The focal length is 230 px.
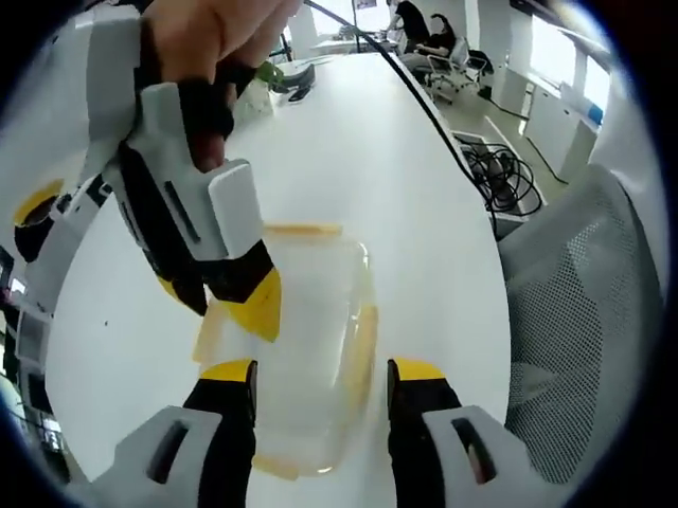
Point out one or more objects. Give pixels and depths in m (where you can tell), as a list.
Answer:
- white table (361, 148): 0.344 m
- clear container (302, 349)

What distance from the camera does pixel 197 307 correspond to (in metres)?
0.133

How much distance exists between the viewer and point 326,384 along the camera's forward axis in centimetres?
17.7

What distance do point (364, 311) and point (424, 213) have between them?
141mm

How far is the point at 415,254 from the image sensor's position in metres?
0.229

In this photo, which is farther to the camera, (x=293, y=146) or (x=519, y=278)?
(x=293, y=146)

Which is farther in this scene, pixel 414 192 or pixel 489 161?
pixel 489 161

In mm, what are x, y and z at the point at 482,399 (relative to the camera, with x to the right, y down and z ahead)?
(135, 131, 140)

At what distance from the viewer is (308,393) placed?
17.4 cm

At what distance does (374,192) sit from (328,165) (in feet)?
0.311

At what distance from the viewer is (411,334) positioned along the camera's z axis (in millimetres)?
188

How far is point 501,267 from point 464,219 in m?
0.076

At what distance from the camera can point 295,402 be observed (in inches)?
6.72

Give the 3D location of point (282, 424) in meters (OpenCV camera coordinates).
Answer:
(-0.048, 0.155, 0.160)

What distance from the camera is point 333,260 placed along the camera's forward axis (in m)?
0.241

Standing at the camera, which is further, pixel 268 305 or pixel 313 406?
pixel 313 406

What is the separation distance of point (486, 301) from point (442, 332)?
0.200ft

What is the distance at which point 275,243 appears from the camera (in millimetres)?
267
